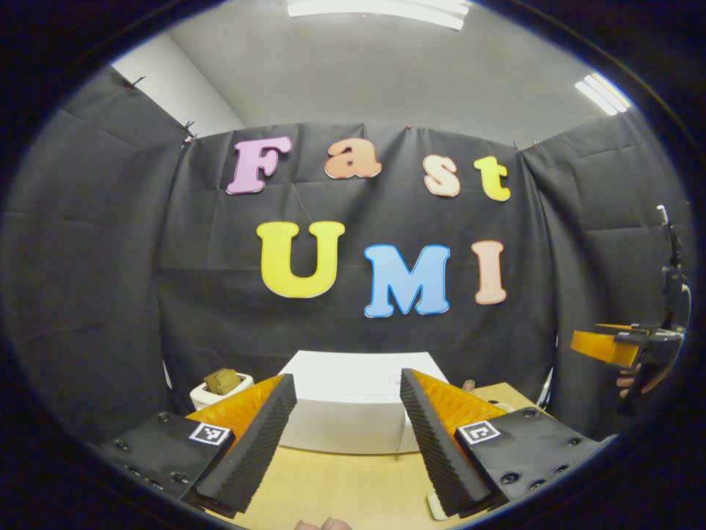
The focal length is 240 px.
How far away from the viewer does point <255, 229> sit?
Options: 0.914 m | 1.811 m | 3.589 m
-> 0.914 m
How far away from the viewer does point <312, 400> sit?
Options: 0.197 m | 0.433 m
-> 0.433 m
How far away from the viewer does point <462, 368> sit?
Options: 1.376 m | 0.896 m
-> 0.896 m
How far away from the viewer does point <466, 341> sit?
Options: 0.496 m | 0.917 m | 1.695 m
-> 0.917 m
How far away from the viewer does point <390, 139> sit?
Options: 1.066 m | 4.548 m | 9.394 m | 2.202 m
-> 1.066 m
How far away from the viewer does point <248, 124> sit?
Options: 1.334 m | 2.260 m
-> 2.260 m
